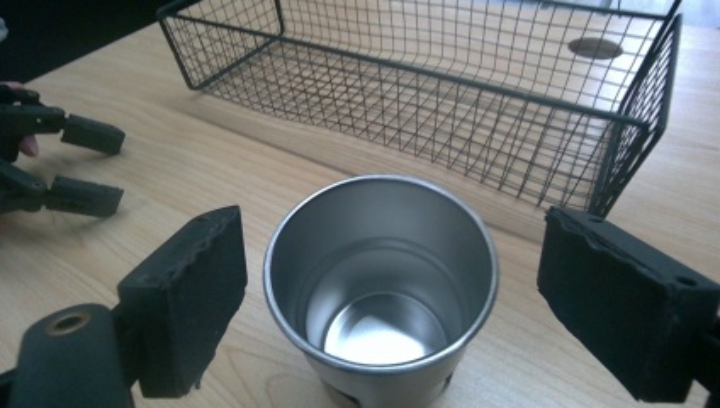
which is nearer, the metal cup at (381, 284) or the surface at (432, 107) metal cup at (381, 284)
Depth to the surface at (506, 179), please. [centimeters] 25.8
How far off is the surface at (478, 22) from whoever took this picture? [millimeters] 438
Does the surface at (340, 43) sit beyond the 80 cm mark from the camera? No
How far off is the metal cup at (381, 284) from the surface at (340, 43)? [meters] 0.331
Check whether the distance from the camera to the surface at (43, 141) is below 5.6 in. No
